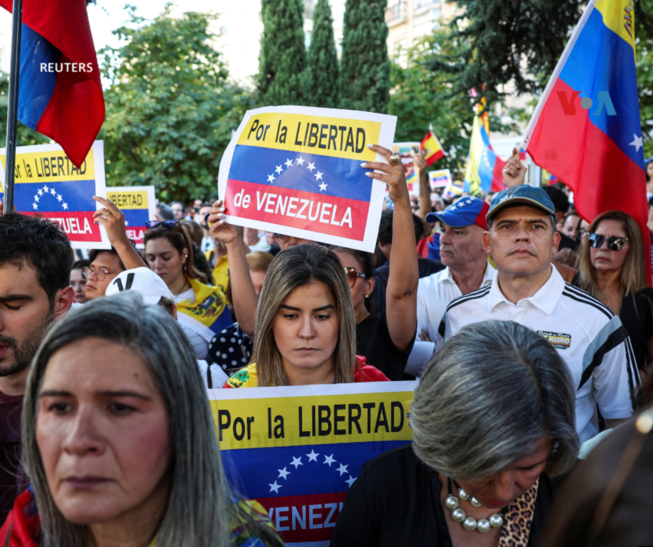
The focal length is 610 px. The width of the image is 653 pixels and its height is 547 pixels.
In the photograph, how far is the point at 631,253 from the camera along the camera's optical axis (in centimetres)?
411

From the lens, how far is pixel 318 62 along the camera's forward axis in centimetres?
2883

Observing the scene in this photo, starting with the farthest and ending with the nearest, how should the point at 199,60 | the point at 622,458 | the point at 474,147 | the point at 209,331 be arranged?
the point at 199,60, the point at 474,147, the point at 209,331, the point at 622,458

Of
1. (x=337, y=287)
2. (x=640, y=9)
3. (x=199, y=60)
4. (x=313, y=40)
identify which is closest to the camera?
(x=337, y=287)

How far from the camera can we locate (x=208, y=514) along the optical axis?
138 cm

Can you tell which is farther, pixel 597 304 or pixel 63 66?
pixel 63 66

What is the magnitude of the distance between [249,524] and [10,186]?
2.58 m

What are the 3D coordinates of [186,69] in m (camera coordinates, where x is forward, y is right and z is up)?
(22.17, -5.08, 7.42)

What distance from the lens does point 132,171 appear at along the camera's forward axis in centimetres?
2162

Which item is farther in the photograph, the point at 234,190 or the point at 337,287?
the point at 234,190

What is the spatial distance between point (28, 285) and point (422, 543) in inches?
64.4

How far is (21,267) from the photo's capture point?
2248mm

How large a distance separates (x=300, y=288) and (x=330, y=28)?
2930 centimetres

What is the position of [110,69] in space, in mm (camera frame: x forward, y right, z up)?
(6456, -2289, 2160)

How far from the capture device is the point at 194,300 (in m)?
4.77

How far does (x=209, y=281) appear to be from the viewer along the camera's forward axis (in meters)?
5.83

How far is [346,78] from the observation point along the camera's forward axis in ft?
94.9

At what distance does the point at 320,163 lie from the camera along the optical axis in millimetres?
3497

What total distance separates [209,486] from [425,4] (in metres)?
52.8

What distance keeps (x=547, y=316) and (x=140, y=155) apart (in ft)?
67.9

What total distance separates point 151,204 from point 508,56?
5.43 metres

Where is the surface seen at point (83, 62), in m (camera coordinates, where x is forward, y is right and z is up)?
(3.80, -1.51, 1.31)

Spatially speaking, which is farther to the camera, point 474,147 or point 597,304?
point 474,147
